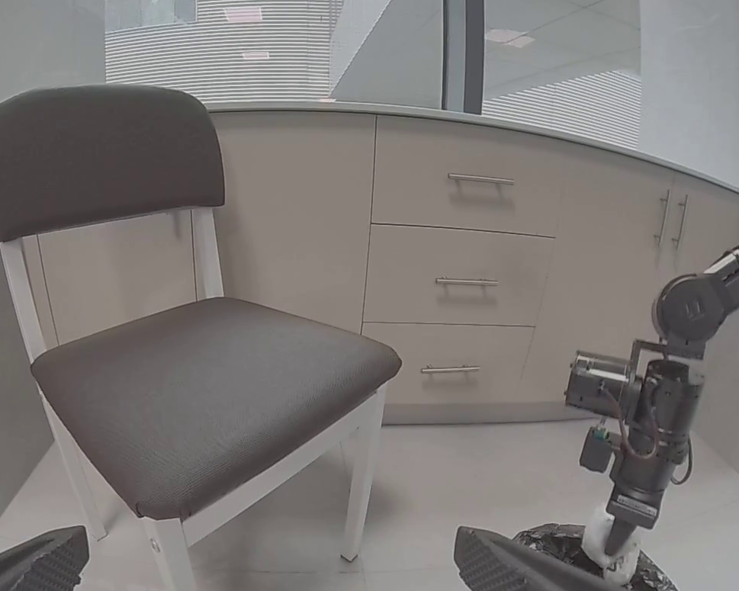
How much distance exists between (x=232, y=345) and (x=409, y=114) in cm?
59.1

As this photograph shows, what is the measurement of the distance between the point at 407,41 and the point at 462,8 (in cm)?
21.0

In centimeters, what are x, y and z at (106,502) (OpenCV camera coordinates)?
(-54.9, 44.8, 65.0)

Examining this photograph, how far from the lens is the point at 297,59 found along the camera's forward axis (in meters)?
1.213

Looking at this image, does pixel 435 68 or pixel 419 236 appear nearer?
pixel 419 236

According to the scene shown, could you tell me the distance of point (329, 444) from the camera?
17.32 inches

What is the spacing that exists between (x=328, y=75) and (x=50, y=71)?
0.844 metres

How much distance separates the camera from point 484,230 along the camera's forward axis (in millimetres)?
904

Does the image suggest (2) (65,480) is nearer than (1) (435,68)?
Yes

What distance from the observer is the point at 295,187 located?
2.605ft

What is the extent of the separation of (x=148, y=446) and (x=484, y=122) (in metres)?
0.857

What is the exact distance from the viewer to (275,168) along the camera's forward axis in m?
0.775

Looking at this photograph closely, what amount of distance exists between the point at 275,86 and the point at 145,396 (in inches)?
47.00

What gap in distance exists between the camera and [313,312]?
2.924 feet

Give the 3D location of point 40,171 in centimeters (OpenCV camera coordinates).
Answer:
(-40.3, -17.3, 38.2)

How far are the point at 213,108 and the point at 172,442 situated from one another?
667 millimetres

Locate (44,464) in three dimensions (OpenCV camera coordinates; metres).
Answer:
(-0.783, 0.412, 0.700)

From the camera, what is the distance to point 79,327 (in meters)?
0.780

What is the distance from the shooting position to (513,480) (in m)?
0.934

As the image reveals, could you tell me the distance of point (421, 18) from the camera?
4.092 ft

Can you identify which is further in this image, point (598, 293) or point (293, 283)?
point (598, 293)
